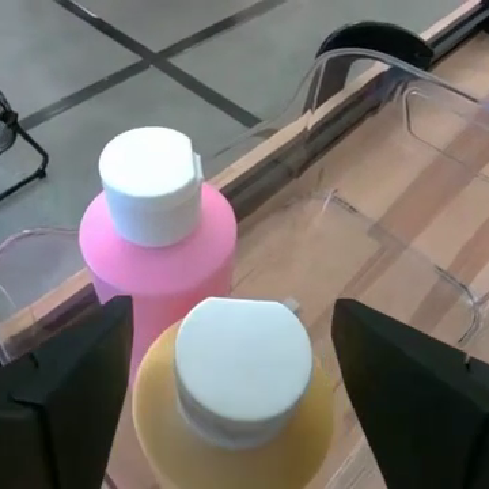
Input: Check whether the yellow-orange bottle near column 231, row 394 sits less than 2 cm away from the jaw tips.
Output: Nope.
